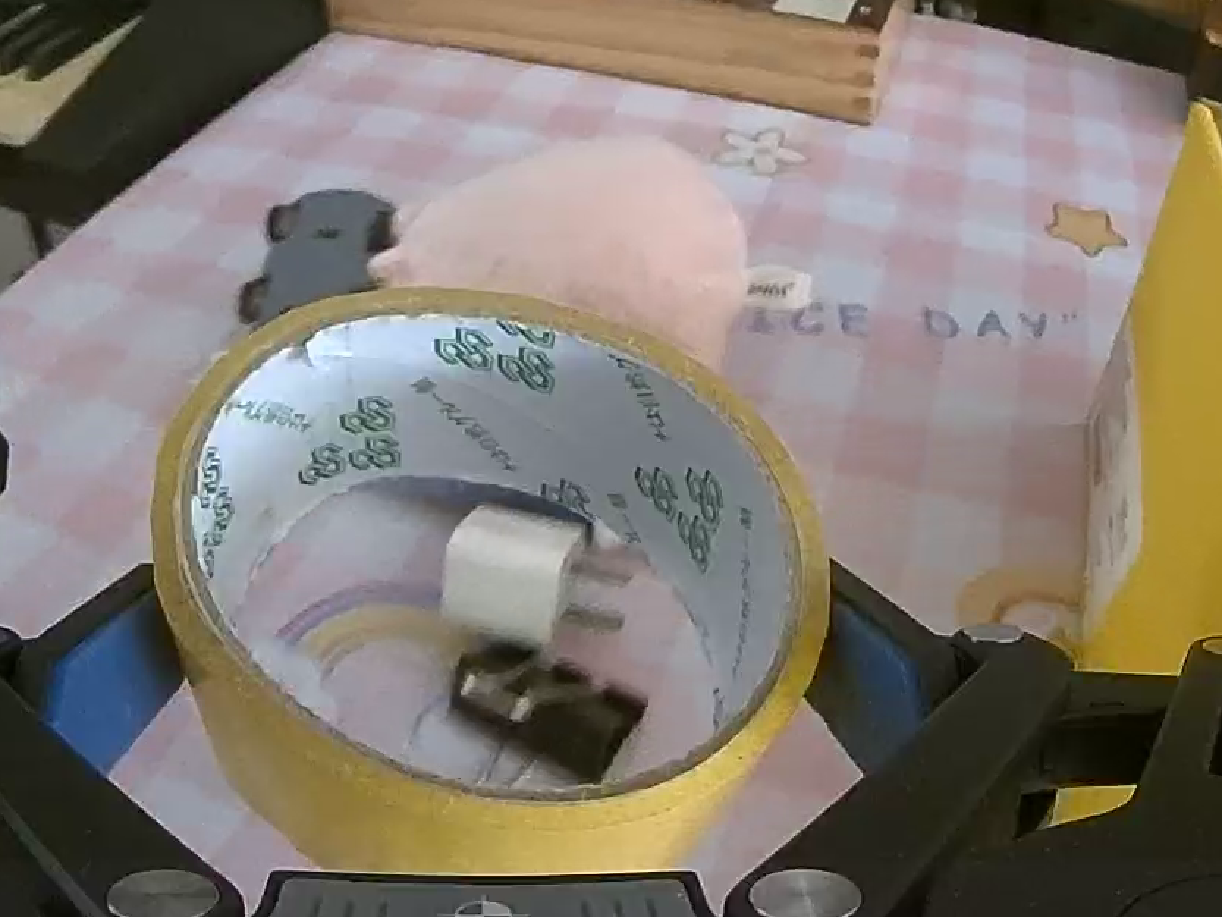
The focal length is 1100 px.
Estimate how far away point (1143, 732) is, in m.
0.075
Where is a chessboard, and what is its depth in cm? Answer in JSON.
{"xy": [773, 11], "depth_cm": 45.3}
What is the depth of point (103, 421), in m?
0.348
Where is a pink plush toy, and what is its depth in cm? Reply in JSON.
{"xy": [618, 229], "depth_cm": 30.4}
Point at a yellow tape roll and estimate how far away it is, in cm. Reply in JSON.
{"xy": [414, 382], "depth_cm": 15.3}
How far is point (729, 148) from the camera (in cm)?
45.1
